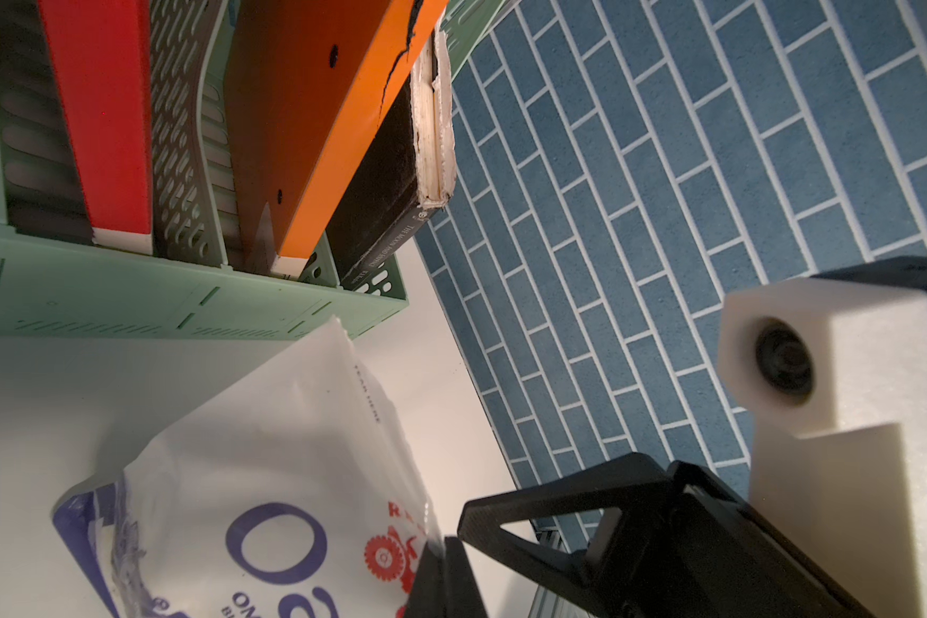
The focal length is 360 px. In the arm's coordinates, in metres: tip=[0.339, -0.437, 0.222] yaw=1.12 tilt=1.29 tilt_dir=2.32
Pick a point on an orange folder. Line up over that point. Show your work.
Orange folder: at (322, 60)
Where the gripper would land: (396, 550)
Error right in the picture ≈ -0.072 m
Error up in the picture ≈ 0.170 m
Picture right, in the arm's axes = (cos(yaw), sin(yaw)) = (cos(1.12), sin(1.12)) = (0.436, 0.900)
Picture up, in the arm's axes = (-sin(yaw), cos(yaw)) = (-0.900, 0.436)
Move = error right × picture right + error up × picture up = -0.072 × (0.436, 0.900) + 0.170 × (-0.900, 0.436) = (-0.184, 0.009) m
Target = tip + move = (0.339, -0.437) + (-0.184, 0.009) = (0.155, -0.428) m
Distance to move = √((-0.184)² + 0.009²) = 0.184 m
Lined up before the move (within 0.02 m)? 0.184 ≥ 0.02, so no
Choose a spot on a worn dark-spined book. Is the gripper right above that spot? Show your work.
Worn dark-spined book: at (403, 182)
Where the gripper would land: (396, 550)
Error right in the picture ≈ -0.016 m
Error up in the picture ≈ 0.155 m
Picture right, in the arm's axes = (cos(yaw), sin(yaw)) = (cos(1.12), sin(1.12)) = (0.436, 0.900)
Picture up, in the arm's axes = (-sin(yaw), cos(yaw)) = (-0.900, 0.436)
Move = error right × picture right + error up × picture up = -0.016 × (0.436, 0.900) + 0.155 × (-0.900, 0.436) = (-0.146, 0.053) m
Target = tip + move = (0.339, -0.437) + (-0.146, 0.053) = (0.193, -0.384) m
Distance to move = √((-0.146)² + 0.053²) = 0.155 m
Lined up (within 0.02 m)? 0.155 ≥ 0.02, so no
